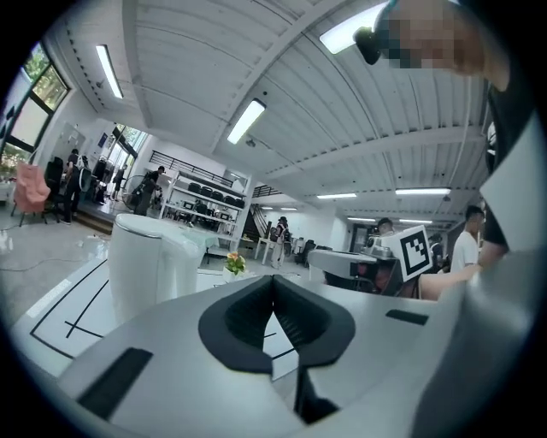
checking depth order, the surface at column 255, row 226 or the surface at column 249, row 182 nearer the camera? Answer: Looks like the surface at column 249, row 182.
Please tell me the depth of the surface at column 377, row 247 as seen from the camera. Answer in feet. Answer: 0.5 feet.
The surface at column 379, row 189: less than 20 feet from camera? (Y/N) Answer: Y
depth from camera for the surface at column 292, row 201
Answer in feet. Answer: About 16.6 feet.
